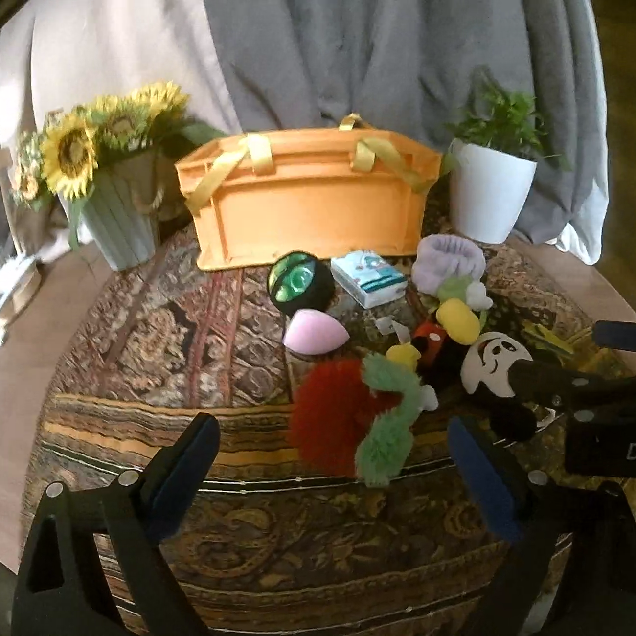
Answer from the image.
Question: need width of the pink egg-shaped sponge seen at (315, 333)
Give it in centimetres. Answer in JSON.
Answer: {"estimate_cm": 4.6}

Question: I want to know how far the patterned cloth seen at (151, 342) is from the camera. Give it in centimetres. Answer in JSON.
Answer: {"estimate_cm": 26.5}

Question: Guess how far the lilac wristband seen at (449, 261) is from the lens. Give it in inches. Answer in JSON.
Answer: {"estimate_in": 11.2}

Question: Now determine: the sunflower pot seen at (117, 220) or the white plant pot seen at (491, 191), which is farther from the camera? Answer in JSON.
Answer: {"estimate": "white plant pot"}

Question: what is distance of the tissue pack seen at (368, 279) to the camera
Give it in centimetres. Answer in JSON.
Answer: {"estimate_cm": 29.1}

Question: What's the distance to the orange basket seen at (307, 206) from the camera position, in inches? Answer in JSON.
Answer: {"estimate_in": 12.3}

